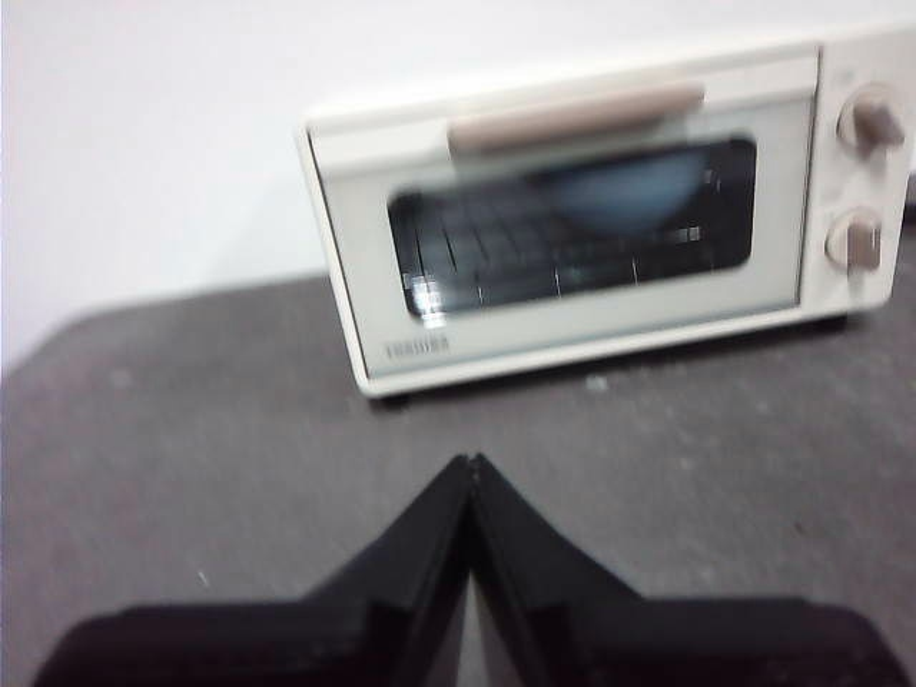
Left or right: which way must the jaws travel to line up with the tan bar handle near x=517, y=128?
Right.
What's the approach-axis offset to the tan bar handle from the fingertips in cm? A rough figure will do. Spell it out.
Twenty-five centimetres.
in gripper frame, up/down to the tan bar handle in cm? A rough figure will do. Spell it out.
Up by six centimetres.
